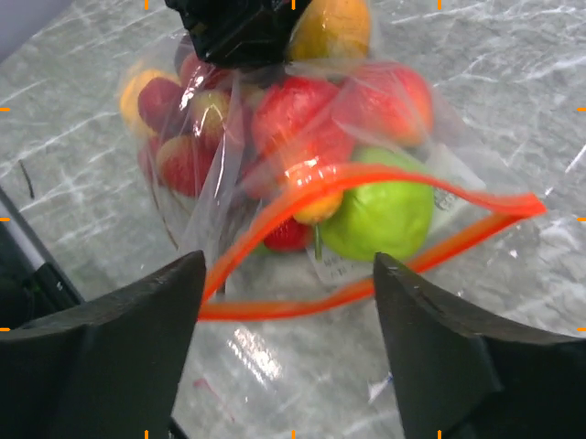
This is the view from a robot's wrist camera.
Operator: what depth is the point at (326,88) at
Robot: About 196 mm.
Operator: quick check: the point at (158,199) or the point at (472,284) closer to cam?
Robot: The point at (472,284).
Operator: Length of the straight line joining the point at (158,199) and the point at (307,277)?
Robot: About 139 mm.
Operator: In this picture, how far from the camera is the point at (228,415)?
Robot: About 253 mm.
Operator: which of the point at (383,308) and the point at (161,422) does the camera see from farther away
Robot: The point at (383,308).
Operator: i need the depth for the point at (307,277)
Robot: About 273 mm.
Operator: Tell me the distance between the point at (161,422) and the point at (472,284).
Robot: About 221 mm.
